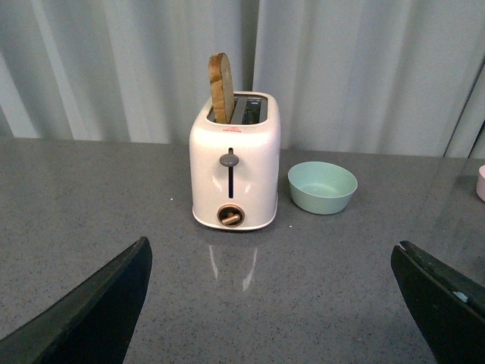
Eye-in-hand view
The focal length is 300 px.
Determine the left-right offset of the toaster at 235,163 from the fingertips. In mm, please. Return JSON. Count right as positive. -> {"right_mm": -17}
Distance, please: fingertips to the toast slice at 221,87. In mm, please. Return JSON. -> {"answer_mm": 367}
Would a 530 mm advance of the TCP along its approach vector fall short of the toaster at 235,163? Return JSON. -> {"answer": false}
